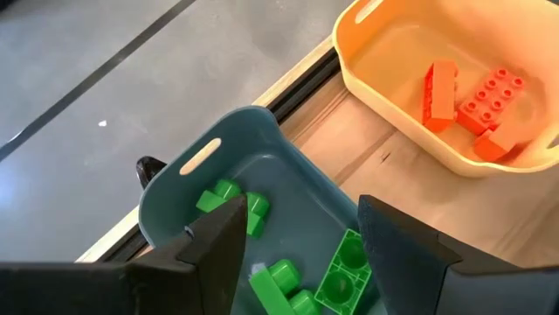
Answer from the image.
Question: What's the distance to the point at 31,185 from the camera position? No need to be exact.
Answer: 139 centimetres.

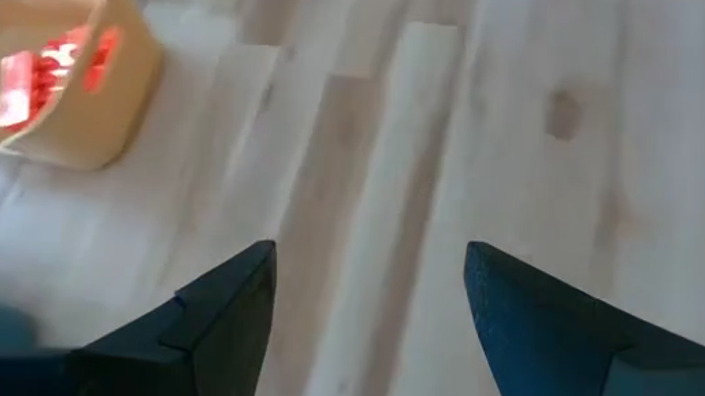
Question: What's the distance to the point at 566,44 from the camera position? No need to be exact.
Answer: 28 centimetres.

